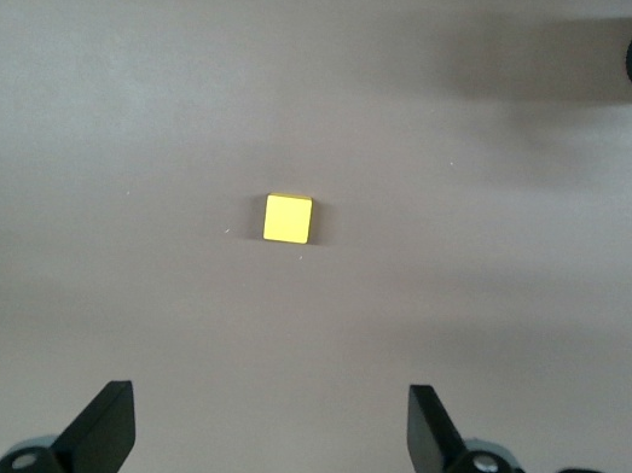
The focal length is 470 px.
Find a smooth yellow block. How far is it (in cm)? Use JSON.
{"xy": [288, 212], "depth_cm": 52.4}
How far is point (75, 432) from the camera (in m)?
0.12
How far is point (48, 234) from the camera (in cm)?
58.3
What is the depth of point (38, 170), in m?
0.57
